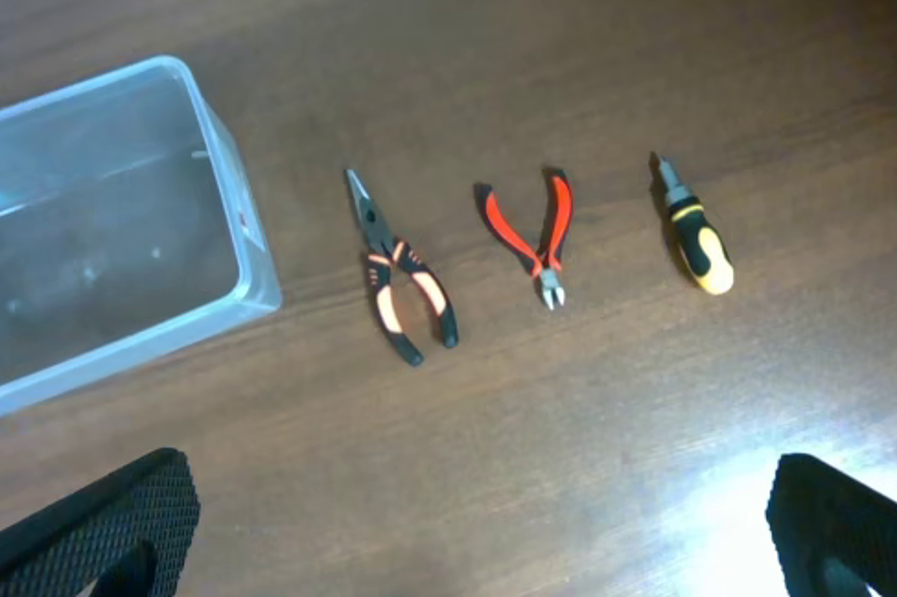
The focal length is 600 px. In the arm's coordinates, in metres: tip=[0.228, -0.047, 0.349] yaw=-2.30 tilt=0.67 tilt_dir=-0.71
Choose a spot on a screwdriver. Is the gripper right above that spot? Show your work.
Screwdriver: at (704, 255)
Spot straight below the gripper: (490, 426)
Error right in the image ≈ 0.161 m
Error up in the image ≈ 0.126 m
Image right, in the arm's axes = (cos(yaw), sin(yaw)) = (cos(-2.30), sin(-2.30)) = (-0.666, -0.746)
Image up, in the arm's axes = (-sin(yaw), cos(yaw)) = (0.746, -0.666)
Move = error right * image right + error up * image up = 0.161 * (-0.666, -0.746) + 0.126 * (0.746, -0.666) = (-0.013, -0.204) m
New position = tip + move = (0.228, -0.047) + (-0.013, -0.204) = (0.215, -0.251) m
Distance to move = sqrt((-0.013)^2 + (-0.204)^2) = 0.204 m
Lined up (within 0.02 m)? 0.204 >= 0.02, so no
